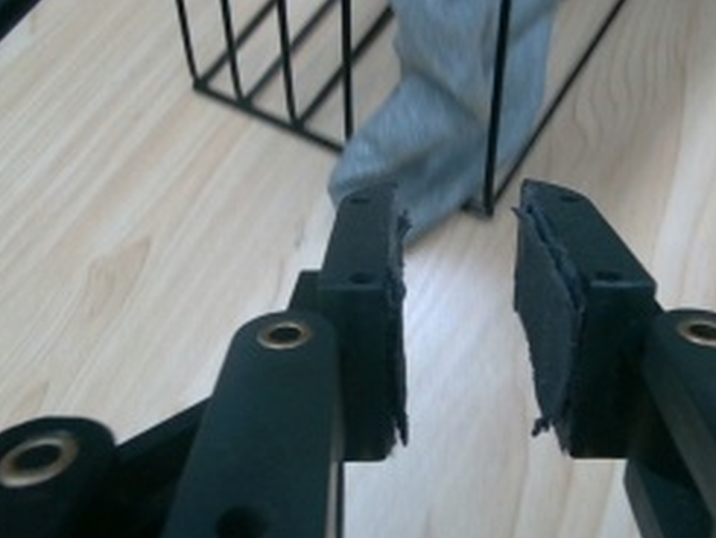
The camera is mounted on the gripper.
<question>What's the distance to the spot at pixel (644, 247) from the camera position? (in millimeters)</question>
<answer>204</answer>
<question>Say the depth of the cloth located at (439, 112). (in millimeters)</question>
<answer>205</answer>
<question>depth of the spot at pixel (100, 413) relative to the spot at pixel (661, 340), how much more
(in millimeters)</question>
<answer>170</answer>
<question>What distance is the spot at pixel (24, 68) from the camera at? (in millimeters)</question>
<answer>351</answer>
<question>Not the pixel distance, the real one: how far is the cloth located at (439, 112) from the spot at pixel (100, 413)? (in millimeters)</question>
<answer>163</answer>
